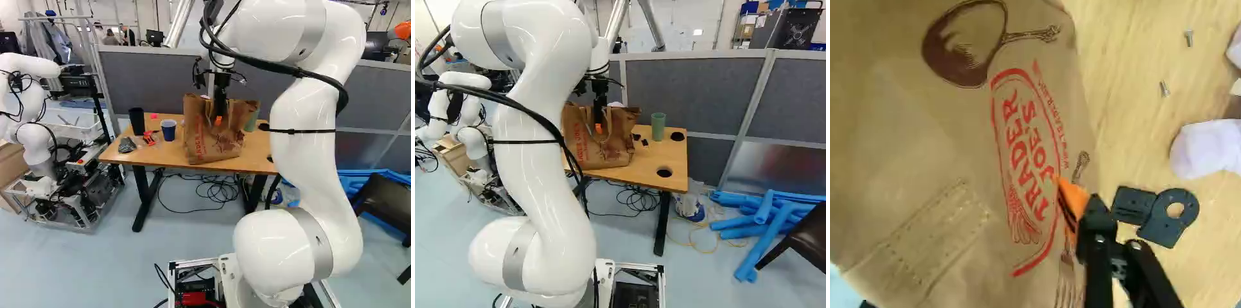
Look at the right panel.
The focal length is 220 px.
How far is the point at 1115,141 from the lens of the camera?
34.9 centimetres

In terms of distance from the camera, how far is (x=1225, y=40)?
298mm

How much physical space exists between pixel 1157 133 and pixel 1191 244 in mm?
217

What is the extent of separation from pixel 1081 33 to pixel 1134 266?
29.6 cm

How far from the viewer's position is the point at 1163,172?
36.1cm

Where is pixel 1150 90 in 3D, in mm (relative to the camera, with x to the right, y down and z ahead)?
(165, -93, 322)

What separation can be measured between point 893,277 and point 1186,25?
39.5cm

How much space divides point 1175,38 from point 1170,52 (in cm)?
1.9

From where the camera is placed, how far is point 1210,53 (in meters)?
0.30

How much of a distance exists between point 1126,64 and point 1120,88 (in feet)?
0.11

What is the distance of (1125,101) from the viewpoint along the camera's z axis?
0.33m

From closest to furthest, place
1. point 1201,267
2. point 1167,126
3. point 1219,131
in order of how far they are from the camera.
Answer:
1. point 1219,131
2. point 1167,126
3. point 1201,267

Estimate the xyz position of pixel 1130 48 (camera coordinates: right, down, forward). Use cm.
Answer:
(13.0, -14.7, 30.6)

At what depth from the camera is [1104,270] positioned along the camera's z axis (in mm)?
107

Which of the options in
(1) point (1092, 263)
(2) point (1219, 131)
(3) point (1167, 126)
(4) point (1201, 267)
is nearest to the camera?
(1) point (1092, 263)

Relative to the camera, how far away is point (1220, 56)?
304 millimetres

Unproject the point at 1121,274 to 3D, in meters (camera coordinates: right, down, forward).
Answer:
(0.042, 0.060, 0.112)

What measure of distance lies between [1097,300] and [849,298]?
7.909ft

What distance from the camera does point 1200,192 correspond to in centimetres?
36.9

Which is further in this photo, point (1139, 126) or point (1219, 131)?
point (1139, 126)

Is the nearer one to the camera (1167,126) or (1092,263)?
(1092,263)

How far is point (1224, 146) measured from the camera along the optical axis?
280 millimetres
